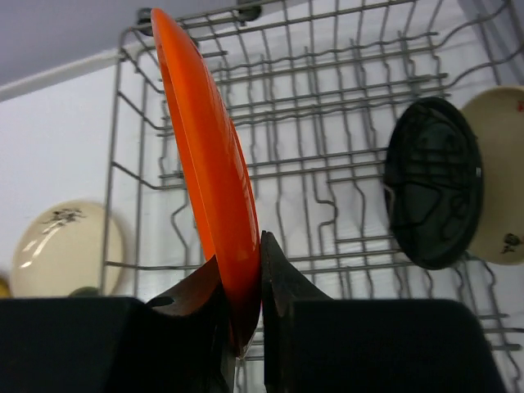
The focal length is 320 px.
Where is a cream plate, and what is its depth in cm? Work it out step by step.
Position in the image: (494, 114)
Opposite edges: (492, 88), (492, 261)
Span in pixels = 261 − 88 = 173 px
Actual span ≈ 14.8 cm
Depth = focal length × actual span / span in pixels = 320 × 14.8 / 173 = 27.4 cm
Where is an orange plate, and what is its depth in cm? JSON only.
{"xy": [215, 171], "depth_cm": 9.4}
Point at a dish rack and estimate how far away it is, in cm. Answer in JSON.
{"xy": [317, 78], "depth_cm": 41.1}
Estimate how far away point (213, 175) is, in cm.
9.4
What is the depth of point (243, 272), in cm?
10.2
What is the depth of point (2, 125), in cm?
47.7
